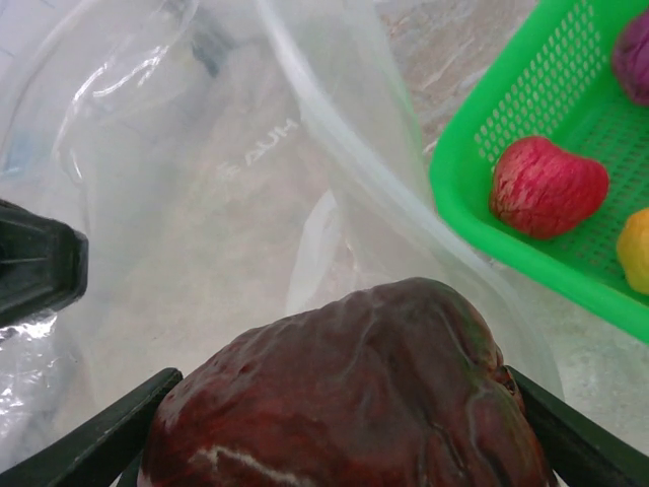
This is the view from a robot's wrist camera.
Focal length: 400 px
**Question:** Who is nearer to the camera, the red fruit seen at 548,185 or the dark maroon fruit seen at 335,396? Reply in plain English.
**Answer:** Measured from the camera, the closer of the red fruit seen at 548,185 and the dark maroon fruit seen at 335,396 is the dark maroon fruit.

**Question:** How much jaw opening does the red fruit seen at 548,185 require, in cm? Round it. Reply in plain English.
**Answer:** From the image, the width of the red fruit seen at 548,185 is estimated at 7cm.

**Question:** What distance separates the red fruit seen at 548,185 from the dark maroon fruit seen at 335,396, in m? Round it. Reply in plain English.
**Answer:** distance from the red fruit seen at 548,185 to the dark maroon fruit seen at 335,396 is roughly 0.24m

